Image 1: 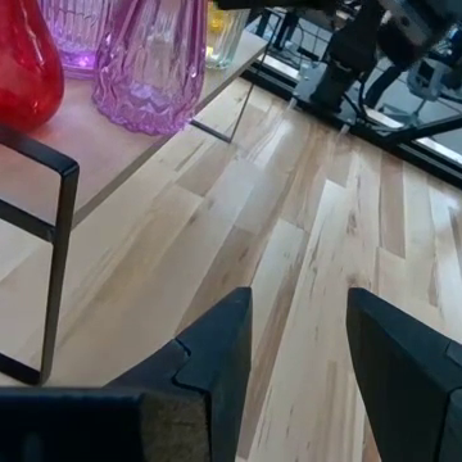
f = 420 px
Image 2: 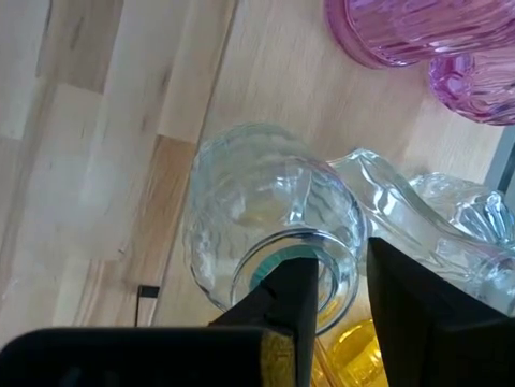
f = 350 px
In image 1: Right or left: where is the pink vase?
Left
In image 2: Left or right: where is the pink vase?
Right
